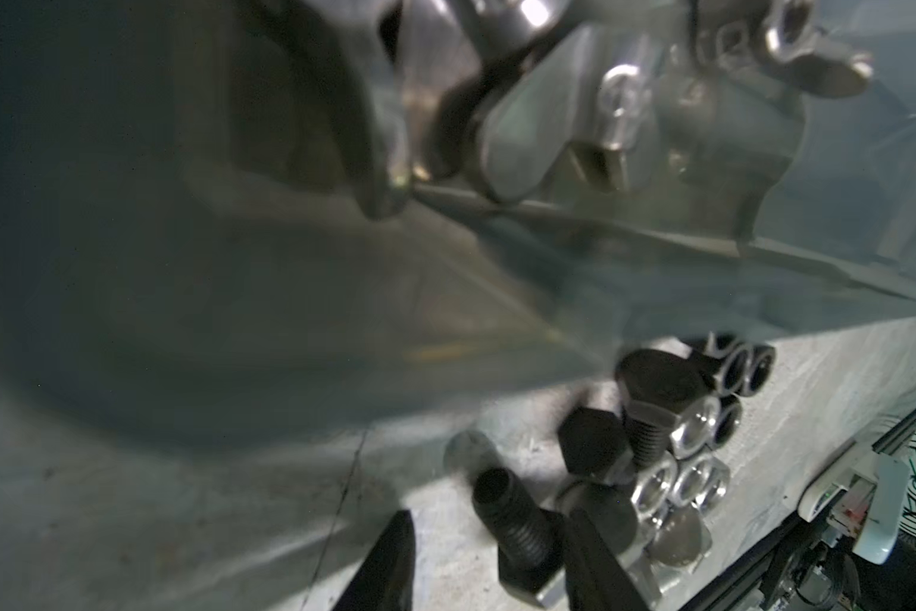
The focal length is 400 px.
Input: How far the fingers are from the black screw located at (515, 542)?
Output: 1.2 cm away.
